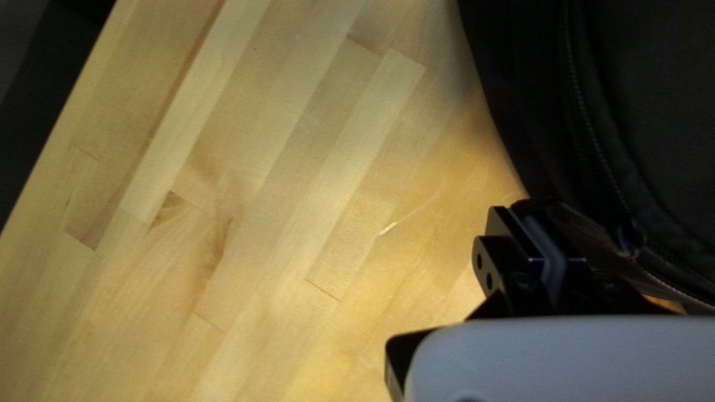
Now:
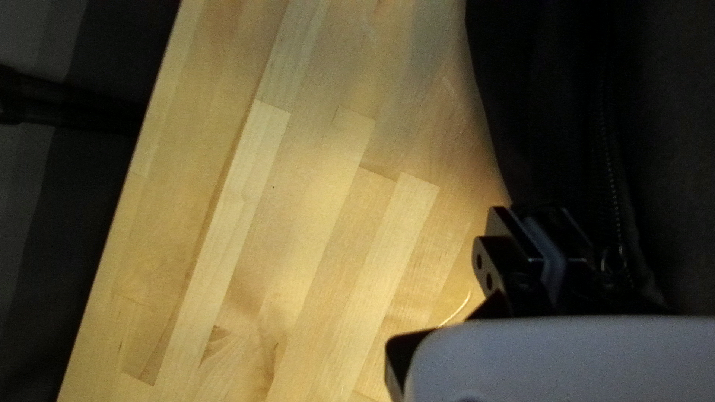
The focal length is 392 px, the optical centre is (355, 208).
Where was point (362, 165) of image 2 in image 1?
[349, 36]
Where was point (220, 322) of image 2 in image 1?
[176, 188]
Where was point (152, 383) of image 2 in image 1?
[94, 247]
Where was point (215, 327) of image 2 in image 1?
[170, 193]
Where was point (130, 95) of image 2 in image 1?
out of view
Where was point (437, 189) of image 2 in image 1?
[423, 69]
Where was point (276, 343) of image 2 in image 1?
[231, 217]
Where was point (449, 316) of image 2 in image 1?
[416, 209]
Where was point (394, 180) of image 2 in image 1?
[380, 55]
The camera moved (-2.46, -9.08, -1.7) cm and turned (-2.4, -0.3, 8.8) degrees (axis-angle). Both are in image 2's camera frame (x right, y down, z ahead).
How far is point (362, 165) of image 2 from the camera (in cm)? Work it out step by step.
In image 1: (349, 36)
Lens distortion: small
Corrected for the turn = (349, 36) rotated by (2.4, 0.3, -8.8) degrees = (323, 19)
Parallax in y = 19 - 165 = -146 px
Pixels from centre = 19 - 208 = -189 px
Depth = (focal length · move down - pixels from centre · move ahead) / parallax = (392 · (-9.08) - (-189) · (-1.7)) / (-146) = (-3559.36 - 321.3) / (-146) = -3880.66 / (-146) = 26.6 cm
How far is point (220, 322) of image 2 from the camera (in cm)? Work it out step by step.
In image 1: (176, 188)
Lens distortion: small
Corrected for the turn = (176, 188) rotated by (2.4, 0.3, -8.8) degrees = (176, 199)
Parallax in y = 199 - 322 = -123 px
Pixels from centre = 199 - 208 = -9 px
Depth = (focal length · move down - pixels from centre · move ahead) / parallax = (392 · (-9.08) - (-9) · (-1.7)) / (-123) = (-3559.36 - 15.3) / (-123) = -3574.66 / (-123) = 29.1 cm
